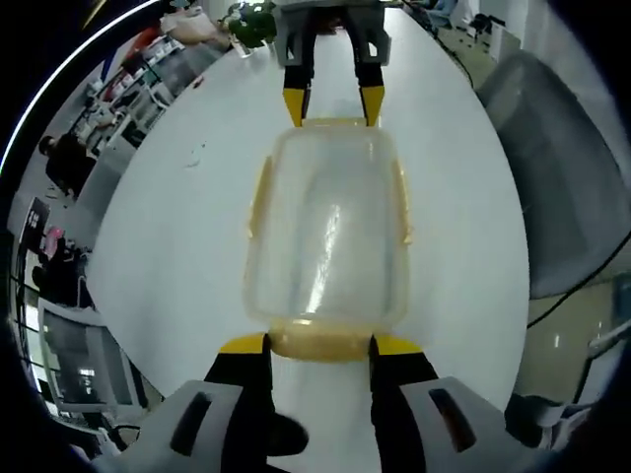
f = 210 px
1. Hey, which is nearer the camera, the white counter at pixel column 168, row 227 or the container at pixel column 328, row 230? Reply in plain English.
The container is closer.
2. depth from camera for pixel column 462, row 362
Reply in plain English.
It's 15.6 cm away.
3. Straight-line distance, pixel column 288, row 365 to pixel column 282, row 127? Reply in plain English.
The distance is about 37.0 cm.
